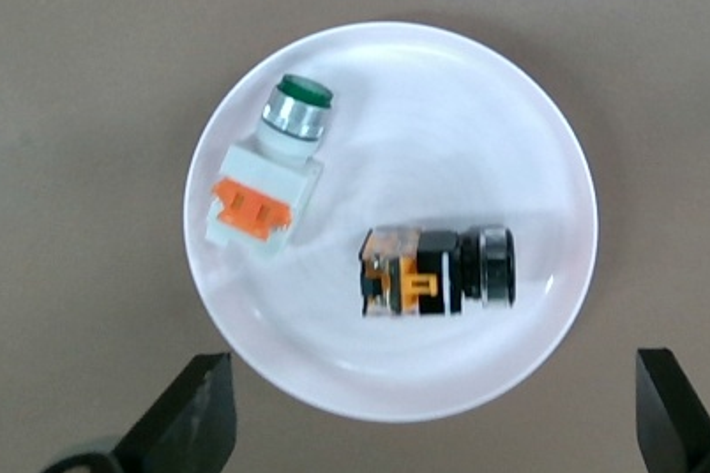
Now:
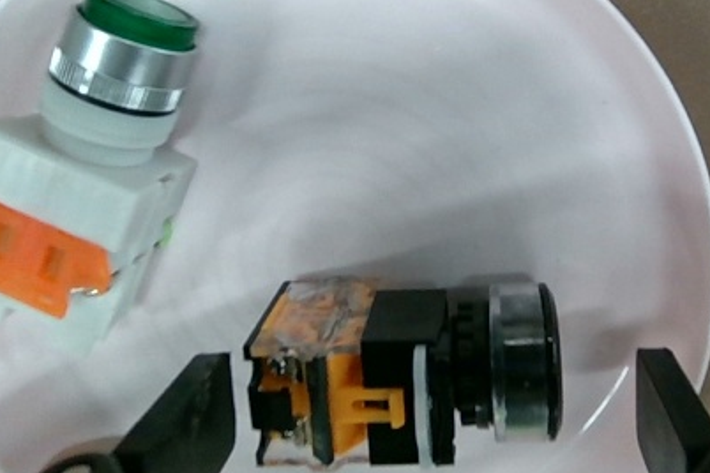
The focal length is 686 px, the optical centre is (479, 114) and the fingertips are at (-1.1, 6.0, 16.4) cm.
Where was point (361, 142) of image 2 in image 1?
[412, 154]
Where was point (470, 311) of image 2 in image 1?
[469, 241]
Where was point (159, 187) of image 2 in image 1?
[312, 177]
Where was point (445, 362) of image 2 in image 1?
[457, 261]
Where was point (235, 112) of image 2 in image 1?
[346, 138]
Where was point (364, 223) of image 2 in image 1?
[413, 197]
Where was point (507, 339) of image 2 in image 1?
[488, 256]
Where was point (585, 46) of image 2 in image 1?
[529, 106]
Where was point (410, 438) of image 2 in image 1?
[440, 301]
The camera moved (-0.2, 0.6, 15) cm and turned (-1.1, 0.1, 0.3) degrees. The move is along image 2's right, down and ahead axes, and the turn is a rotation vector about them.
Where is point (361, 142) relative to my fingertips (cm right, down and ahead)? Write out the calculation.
Same point in image 1: (412, 154)
Lens distortion: small
Corrected for the turn = (412, 154) rotated by (1.1, -0.1, -0.3) degrees = (411, 141)
Parallax in x = 411 - 361 = 50 px
Pixels from centre = 411 - 479 = -68 px
Depth = (focal length * move right - pixels from centre * move ahead) / parallax = (686 * (-0.2) - (-68) * 15) / 50 = (-137.2 - (-1020)) / 50 = 882.8 / 50 = 17.7 cm
Right of the camera = (x - centre x) * depth / focal length = (361 - 479) * 17.7 / 686 = -3.0 cm
Down from the camera = (y - centre y) * depth / focal length = (142 - 114) * 17.7 / 686 = 0.7 cm
Offset = (right, down, depth) - fingertips = (-3.0, 0.7, 17.7) - (-1.1, 6.0, 16.4) = (-1.9, -5.3, 1.3) cm
Would closing now pinch that exact spot? no
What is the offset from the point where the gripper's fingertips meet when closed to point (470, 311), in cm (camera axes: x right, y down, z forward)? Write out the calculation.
Same point in image 1: (469, 241)
Lens distortion: small
Corrected for the turn = (469, 241) rotated by (1.1, -0.1, -0.3) degrees = (468, 227)
Parallax in y = 227 - 311 = -84 px
Pixels from centre = 227 - 114 = 113 px
Depth = (focal length * move down - pixels from centre * move ahead) / parallax = (686 * 0.6 - 113 * 15) / (-84) = (411.6 - 1695) / (-84) = -1283.4 / (-84) = 15.3 cm
Right of the camera = (x - centre x) * depth / focal length = (470 - 479) * 15.3 / 686 = -0.2 cm
Down from the camera = (y - centre y) * depth / focal length = (311 - 114) * 15.3 / 686 = 4.4 cm
Offset = (right, down, depth) - fingertips = (-0.2, 4.4, 15.3) - (-1.1, 6.0, 16.4) = (0.9, -1.6, -1.1) cm
Would closing now pinch that exact spot? maybe
